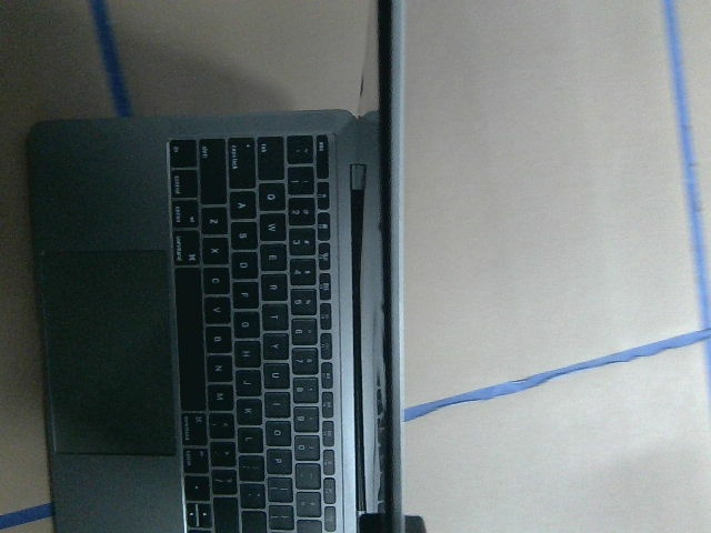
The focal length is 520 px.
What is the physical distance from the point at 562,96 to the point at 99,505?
1.341 feet

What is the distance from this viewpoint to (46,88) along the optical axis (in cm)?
31.7

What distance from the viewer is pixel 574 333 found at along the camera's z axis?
396mm

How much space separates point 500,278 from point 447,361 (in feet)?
0.24

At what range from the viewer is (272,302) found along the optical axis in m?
0.28

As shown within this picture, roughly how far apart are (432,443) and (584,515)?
5.72 inches

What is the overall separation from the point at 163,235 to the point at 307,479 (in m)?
0.15

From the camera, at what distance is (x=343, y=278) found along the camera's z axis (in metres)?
0.27

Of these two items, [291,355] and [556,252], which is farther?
[556,252]

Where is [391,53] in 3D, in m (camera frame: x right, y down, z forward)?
(0.007, -0.042, 0.100)

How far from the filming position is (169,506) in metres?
0.30

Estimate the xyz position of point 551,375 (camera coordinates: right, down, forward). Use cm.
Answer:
(15.0, 8.2, 39.7)

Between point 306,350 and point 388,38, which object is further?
point 306,350

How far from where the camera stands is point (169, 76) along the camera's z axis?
1.105 ft

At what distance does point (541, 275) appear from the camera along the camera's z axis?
0.39m

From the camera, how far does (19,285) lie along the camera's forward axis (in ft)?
1.03

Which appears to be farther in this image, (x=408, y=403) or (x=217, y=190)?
(x=408, y=403)

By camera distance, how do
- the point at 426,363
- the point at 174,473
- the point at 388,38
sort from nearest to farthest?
1. the point at 388,38
2. the point at 174,473
3. the point at 426,363

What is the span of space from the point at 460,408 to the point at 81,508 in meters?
0.26

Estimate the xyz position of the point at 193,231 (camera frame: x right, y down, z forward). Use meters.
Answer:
(-0.087, -0.020, 0.278)

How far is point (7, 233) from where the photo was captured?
1.021 ft

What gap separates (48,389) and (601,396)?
1.279 feet

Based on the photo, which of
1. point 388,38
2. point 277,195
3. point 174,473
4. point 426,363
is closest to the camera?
point 388,38
